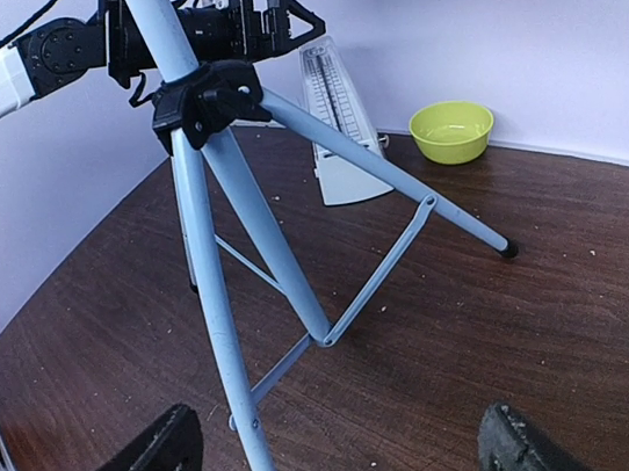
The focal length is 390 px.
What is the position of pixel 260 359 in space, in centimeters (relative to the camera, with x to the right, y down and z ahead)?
(-5.4, 12.3, 37.8)

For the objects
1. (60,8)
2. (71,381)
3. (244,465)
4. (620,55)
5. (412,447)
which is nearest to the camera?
(412,447)

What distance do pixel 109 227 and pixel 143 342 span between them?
12.38 inches

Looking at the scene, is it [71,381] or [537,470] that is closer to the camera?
[537,470]

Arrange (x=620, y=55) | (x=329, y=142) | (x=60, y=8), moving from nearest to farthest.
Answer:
(x=329, y=142) → (x=620, y=55) → (x=60, y=8)

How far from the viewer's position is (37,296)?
0.586m

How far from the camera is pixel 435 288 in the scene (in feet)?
1.221

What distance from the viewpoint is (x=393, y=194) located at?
48.9 cm

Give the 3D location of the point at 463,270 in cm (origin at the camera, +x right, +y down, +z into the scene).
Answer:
(14.9, 3.7, 37.6)

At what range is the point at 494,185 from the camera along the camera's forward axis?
1.449 ft

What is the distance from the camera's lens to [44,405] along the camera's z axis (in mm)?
406

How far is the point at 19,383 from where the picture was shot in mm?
445

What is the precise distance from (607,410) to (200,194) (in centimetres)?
32.9

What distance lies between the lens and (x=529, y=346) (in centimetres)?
29.6

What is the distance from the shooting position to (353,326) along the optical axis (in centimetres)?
37.3

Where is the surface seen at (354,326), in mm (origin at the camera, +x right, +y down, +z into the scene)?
(38, 88, 372)

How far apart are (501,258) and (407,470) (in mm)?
226

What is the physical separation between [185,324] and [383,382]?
0.796 ft

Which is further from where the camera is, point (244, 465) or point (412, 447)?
point (244, 465)

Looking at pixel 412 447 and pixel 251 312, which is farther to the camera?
pixel 251 312

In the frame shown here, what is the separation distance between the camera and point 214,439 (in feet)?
1.072

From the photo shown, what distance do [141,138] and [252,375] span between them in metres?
0.622

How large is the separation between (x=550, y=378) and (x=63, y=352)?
586mm
